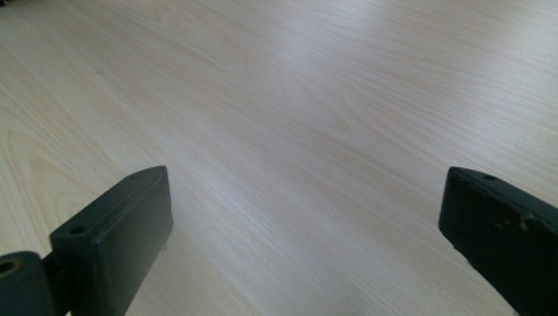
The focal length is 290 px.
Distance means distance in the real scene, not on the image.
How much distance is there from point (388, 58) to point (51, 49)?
31.9cm

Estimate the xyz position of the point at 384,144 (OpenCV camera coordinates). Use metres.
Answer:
(0.076, -0.010, 0.204)

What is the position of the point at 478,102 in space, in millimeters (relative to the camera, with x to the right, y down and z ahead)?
(163, -45, 231)

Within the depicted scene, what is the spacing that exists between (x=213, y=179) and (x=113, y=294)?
124 mm

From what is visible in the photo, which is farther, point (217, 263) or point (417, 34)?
point (417, 34)

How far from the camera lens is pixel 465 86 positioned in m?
0.242

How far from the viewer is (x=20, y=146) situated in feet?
0.655

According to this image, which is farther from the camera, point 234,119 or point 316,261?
point 234,119

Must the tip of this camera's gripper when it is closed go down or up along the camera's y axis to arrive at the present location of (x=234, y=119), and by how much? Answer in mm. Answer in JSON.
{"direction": "up", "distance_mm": 36}

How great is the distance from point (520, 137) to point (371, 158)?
11.6cm

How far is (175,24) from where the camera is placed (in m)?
0.299

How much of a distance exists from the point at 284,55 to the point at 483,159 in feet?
0.593

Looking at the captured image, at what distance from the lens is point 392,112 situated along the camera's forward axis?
0.733ft

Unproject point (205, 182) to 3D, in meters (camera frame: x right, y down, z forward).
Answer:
(-0.047, 0.016, 0.184)

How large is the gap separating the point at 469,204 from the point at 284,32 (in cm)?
25.7

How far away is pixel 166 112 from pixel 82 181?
74mm

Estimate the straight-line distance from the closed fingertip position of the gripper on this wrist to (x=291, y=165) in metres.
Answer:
0.081

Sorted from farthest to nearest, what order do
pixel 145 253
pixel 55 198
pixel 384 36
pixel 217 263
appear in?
1. pixel 384 36
2. pixel 55 198
3. pixel 217 263
4. pixel 145 253

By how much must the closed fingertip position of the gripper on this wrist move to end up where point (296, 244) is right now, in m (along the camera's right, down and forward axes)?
(0.001, 0.042, 0.049)

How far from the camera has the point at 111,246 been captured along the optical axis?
6.2 cm

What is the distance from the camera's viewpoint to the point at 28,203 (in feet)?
0.569

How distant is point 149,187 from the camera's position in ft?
0.259

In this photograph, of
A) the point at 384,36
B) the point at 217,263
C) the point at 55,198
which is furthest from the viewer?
the point at 384,36

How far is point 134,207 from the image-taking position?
0.234ft

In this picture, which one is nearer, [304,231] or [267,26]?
[304,231]

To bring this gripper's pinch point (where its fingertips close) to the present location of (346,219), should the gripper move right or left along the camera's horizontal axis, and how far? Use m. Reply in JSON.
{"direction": "right", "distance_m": 0.032}

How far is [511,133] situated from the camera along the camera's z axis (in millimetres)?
211
